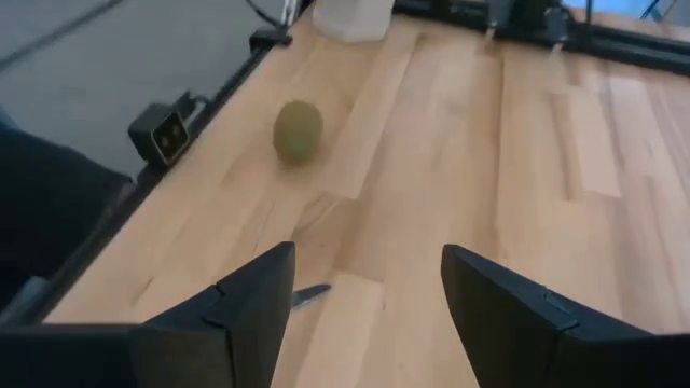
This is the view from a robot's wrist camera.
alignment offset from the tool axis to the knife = 4.0 cm left; 12.4 cm down.
